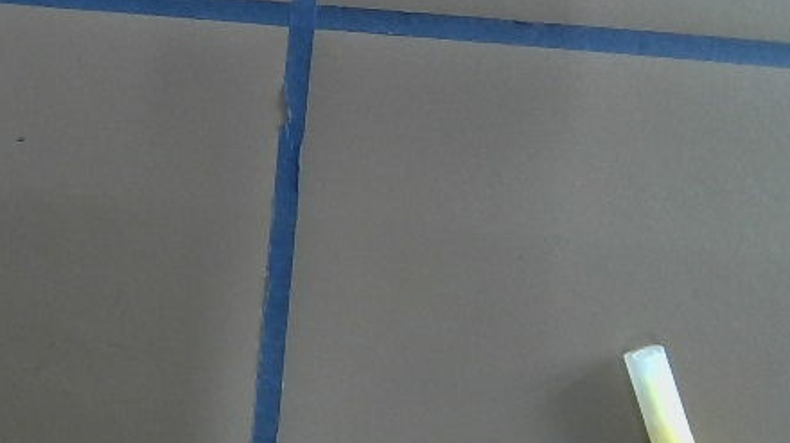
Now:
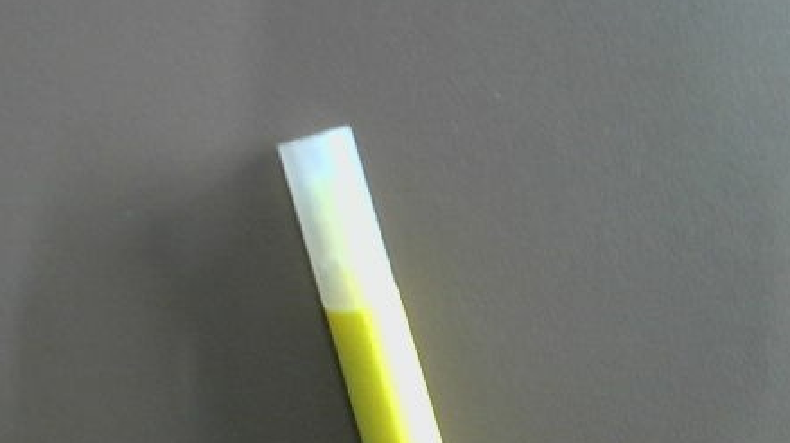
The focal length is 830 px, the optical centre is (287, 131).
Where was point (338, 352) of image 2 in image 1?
out of view
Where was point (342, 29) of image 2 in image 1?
[649, 289]
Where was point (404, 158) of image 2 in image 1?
[686, 360]
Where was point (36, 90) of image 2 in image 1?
[485, 324]
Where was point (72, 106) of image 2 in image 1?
[504, 333]
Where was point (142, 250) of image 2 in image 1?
[544, 411]
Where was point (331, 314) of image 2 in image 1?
out of view
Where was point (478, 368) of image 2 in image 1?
out of view
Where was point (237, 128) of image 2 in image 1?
[594, 344]
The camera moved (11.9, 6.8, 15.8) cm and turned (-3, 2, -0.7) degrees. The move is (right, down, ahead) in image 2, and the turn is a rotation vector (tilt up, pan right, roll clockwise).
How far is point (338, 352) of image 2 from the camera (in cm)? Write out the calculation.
In image 1: out of view, so can't triangulate
Estimated depth ≈ 16.8 cm
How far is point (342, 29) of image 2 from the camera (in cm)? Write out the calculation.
In image 1: (649, 289)
Lens distortion: small
Without the rotation = (649, 289) rotated by (3, -2, 0.7) degrees = (610, 247)
Parallax in x = 610 − 342 = 268 px
Pixels from centre = 610 − 287 = 323 px
Depth = (focal length × move right − pixels from centre × move ahead) ÷ parallax = (830 × 11.9 − 323 × 15.8) ÷ 268 = (9877 − 5103.4) ÷ 268 = 4773.6 ÷ 268 = 17.8 cm
